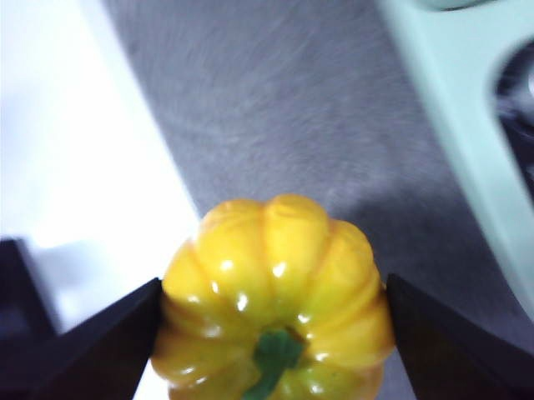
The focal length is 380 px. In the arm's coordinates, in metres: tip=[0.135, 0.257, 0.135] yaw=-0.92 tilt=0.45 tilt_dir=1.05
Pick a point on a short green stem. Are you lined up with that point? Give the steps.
Short green stem: at (274, 354)
Going straight down, the gripper lands at: (276, 288)
Gap right in the picture ≈ 0.004 m
Gap up in the picture ≈ -0.013 m
Picture right, in the arm's axes = (cos(yaw), sin(yaw)) = (cos(-0.92), sin(-0.92)) = (0.606, -0.796)
Picture up, in the arm's axes = (-sin(yaw), cos(yaw)) = (0.796, 0.606)
Move = gap right · picture right + gap up · picture up = 0.004 · (0.606, -0.796) + (-0.013) · (0.796, 0.606) = (-0.008, -0.011) m
Goal = tip + move = (0.135, 0.257) + (-0.008, -0.011) = (0.127, 0.246) m
Distance to move = √((-0.008)² + (-0.011)²) = 0.014 m
Lined up (within 0.02 m)? 0.014 < 0.02, so yes
